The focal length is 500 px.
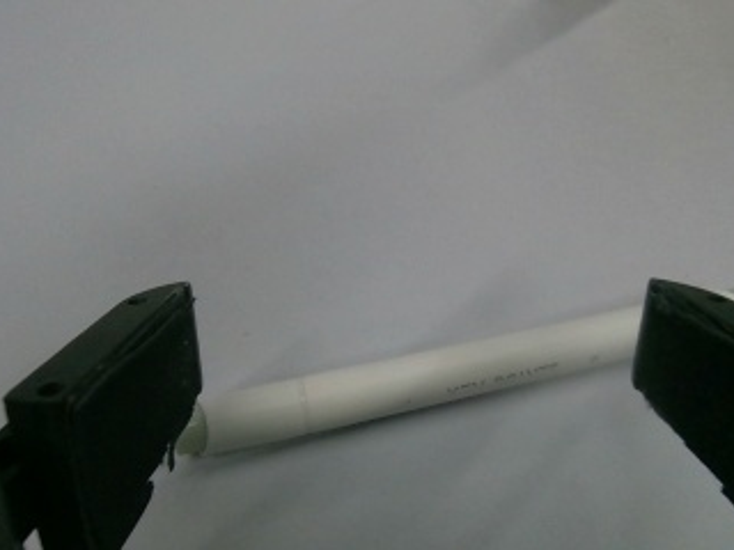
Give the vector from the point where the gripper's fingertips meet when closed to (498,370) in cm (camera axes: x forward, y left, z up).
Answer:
(0.5, -2.2, -1.5)

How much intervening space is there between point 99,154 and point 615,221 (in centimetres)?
16.3

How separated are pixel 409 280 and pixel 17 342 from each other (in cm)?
10.3

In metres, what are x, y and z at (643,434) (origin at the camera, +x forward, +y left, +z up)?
(0.121, -0.068, -0.039)

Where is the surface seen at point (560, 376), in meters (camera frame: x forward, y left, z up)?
(0.127, -0.050, -0.026)

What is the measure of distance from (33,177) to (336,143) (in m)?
0.094

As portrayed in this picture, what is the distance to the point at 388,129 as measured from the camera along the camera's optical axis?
0.549ft

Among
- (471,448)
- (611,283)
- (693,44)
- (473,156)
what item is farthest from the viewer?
(693,44)

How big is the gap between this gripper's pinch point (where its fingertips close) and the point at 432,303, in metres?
0.024

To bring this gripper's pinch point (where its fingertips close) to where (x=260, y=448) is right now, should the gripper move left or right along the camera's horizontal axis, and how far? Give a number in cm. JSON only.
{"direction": "left", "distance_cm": 3.4}

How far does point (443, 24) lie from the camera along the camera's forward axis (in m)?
0.197

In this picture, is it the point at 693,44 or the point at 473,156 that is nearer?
the point at 473,156

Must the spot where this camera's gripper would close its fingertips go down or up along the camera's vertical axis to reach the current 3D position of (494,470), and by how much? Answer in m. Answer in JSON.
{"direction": "down", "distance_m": 0.038}

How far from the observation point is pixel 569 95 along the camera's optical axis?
18.0 cm

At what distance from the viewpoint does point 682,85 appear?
7.33 inches

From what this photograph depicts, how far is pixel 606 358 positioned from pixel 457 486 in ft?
0.161

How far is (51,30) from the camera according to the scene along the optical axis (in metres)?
0.184

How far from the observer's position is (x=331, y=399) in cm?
11.1

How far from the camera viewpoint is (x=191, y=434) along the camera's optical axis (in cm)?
10.7

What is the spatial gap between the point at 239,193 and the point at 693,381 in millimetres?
123

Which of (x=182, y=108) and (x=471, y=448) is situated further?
(x=182, y=108)

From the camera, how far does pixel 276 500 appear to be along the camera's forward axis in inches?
4.34

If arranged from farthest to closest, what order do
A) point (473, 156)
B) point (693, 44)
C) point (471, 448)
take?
point (693, 44) → point (473, 156) → point (471, 448)

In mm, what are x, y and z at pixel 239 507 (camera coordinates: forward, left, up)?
(109, 28, -51)

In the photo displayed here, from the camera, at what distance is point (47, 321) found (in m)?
0.128

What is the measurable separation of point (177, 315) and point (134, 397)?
1.7 cm
